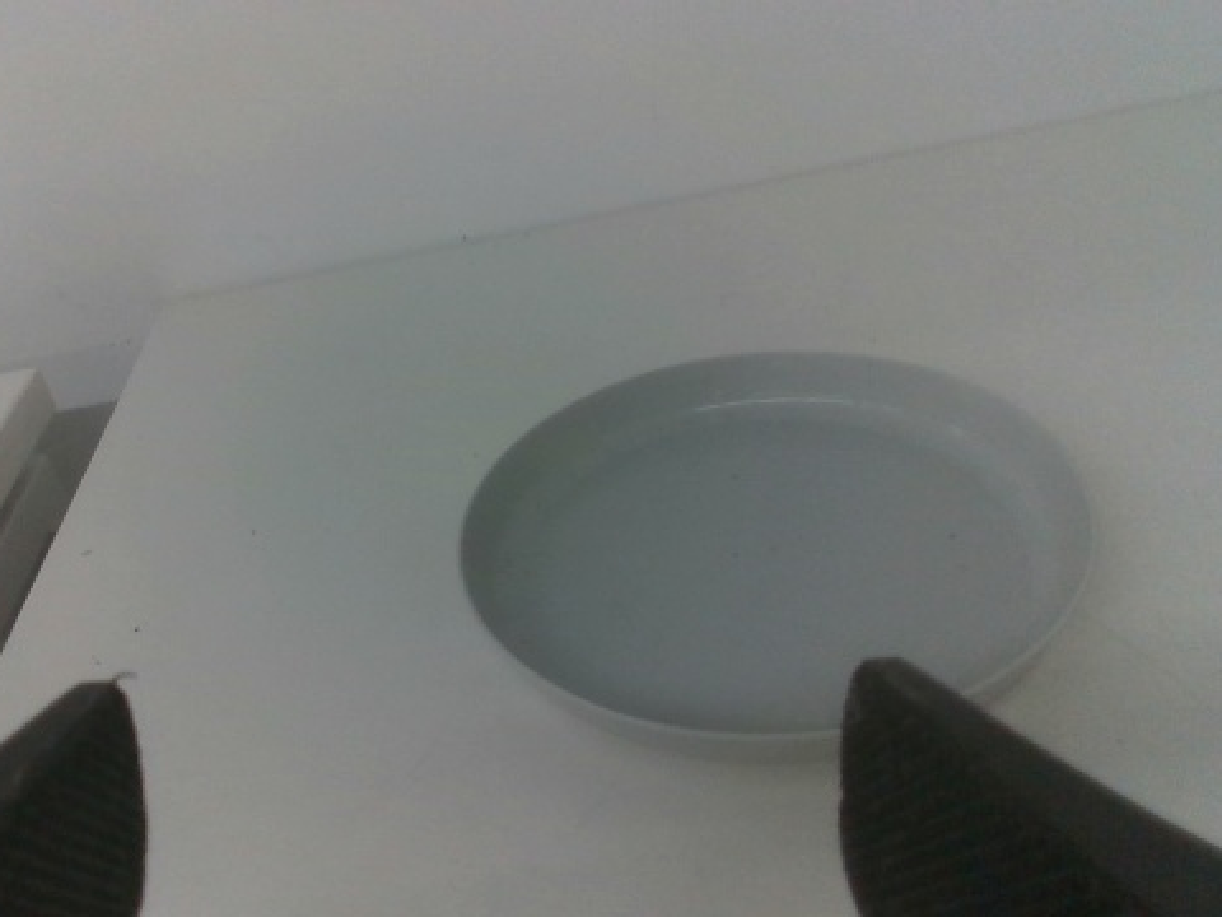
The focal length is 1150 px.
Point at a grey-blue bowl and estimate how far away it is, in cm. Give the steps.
Position in the image: (780, 546)
Edges: (462, 543), (1088, 543)
Size in pixels = 1088 - 462 = 626 px
Physical size ≈ 18.5 cm
Distance from the camera = focal length × physical size / size in pixels = 1150 × 18.5 / 626 = 34.0 cm
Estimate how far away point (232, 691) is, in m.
0.370
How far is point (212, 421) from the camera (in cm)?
52.3
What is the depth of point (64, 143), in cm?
58.9
